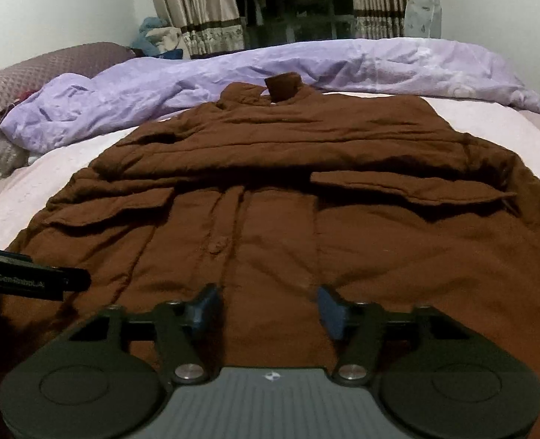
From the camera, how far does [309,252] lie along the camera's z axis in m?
0.166

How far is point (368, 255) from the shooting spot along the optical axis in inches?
6.23

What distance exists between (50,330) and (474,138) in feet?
1.300

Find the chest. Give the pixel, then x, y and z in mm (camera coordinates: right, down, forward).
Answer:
[289, 144], at (17, -67, 240)

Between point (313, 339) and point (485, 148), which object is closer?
point (313, 339)

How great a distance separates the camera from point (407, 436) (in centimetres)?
3.4

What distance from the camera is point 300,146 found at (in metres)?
0.232

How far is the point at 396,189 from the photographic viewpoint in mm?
184

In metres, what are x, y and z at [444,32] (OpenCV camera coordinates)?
(1.426, -1.550, 1.545)

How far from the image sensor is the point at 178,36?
198.6cm

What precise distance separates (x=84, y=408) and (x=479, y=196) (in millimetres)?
244

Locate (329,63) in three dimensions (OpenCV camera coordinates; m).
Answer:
(0.127, -0.335, 0.518)

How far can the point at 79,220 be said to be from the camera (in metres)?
0.222

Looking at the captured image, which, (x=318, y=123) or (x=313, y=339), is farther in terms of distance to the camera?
(x=318, y=123)

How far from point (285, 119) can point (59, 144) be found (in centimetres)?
75.4

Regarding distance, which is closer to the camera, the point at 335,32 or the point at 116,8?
the point at 116,8

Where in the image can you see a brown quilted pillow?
[47, 65]

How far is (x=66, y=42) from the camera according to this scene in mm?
1320

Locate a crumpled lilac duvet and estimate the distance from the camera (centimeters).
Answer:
[344, 65], 50.7 centimeters

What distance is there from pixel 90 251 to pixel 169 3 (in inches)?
111.21
